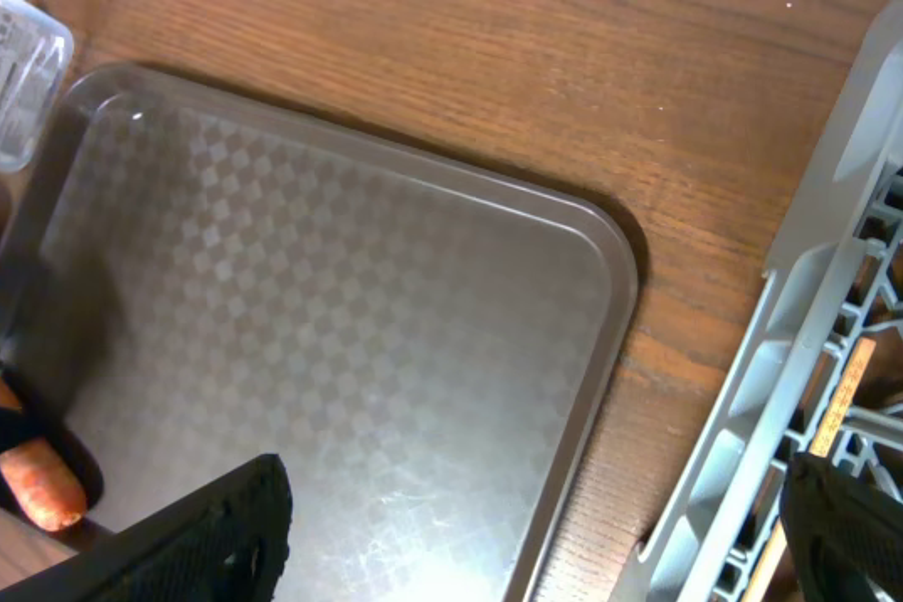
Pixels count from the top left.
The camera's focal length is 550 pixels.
left or right of the jaws: the carrot
Format: JSON
=> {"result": "left"}
How far ahead along the tool axis is the carrot from the TCP, in inches? Format: JSON
=> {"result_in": 7.3}
